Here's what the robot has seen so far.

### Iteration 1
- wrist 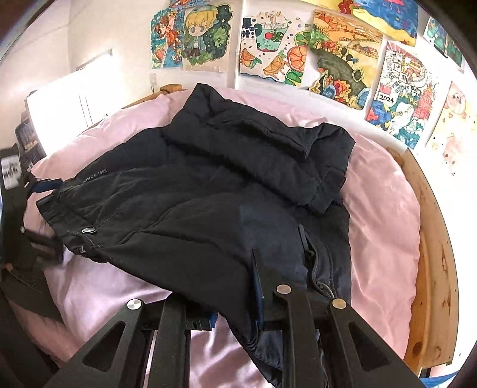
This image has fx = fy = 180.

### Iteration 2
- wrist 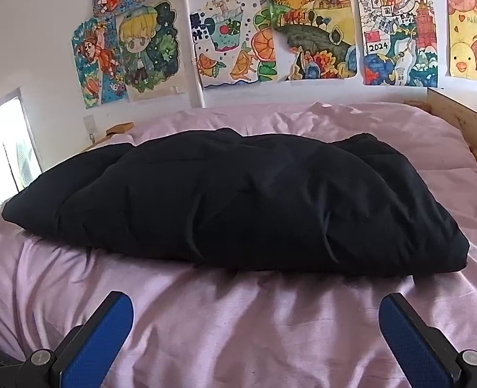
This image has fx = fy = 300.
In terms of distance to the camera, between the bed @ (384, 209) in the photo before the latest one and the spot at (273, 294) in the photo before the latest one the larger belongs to the bed @ (384, 209) in the photo before the latest one.
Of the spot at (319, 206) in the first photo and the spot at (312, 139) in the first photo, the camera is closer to the spot at (319, 206) in the first photo.
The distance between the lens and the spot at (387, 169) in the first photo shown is 0.33 m.
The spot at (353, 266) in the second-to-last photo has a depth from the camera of 0.24 m.
